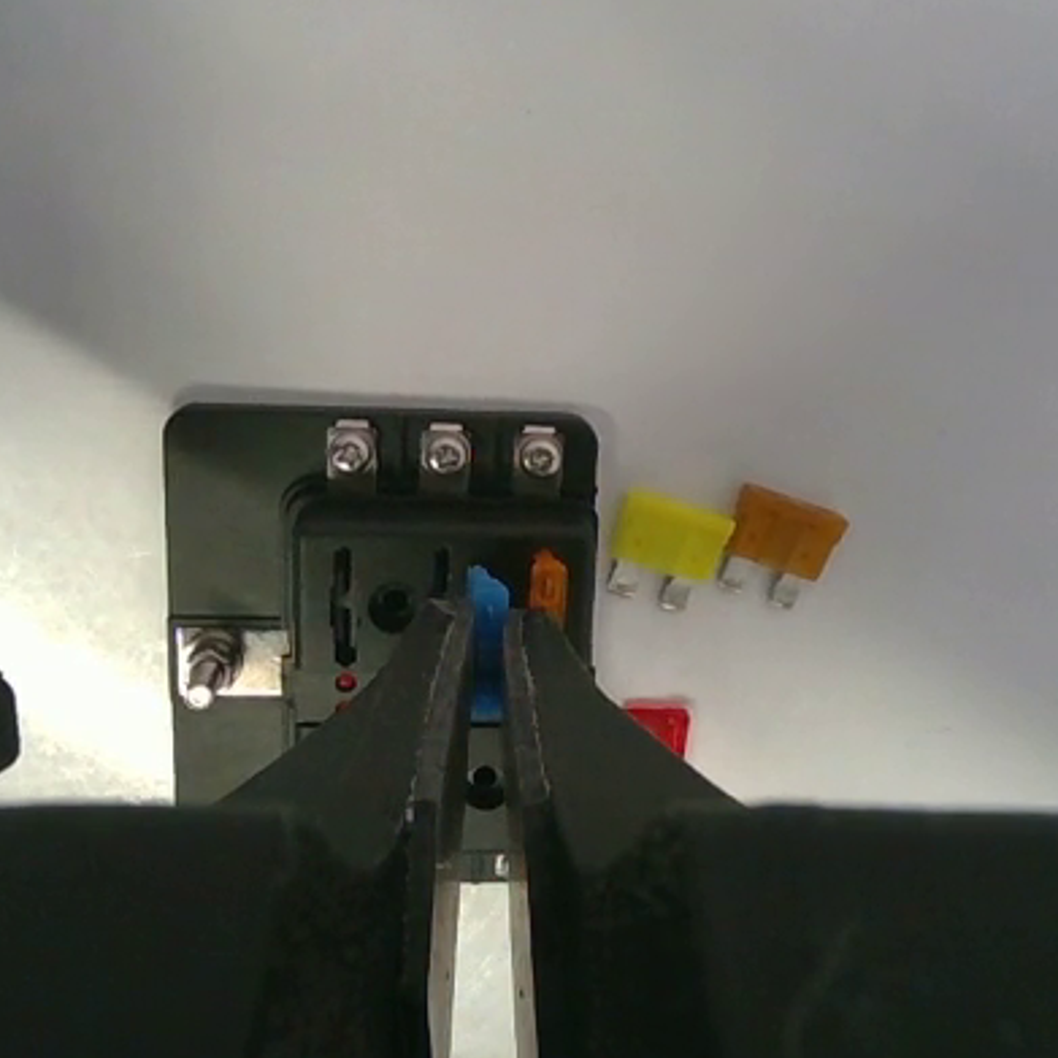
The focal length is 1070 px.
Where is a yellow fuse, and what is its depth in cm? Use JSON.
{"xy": [664, 534], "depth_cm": 18.0}
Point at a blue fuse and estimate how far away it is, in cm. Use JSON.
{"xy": [488, 593], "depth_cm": 15.0}
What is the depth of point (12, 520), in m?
0.175
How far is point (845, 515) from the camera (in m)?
0.185
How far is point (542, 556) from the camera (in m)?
0.164
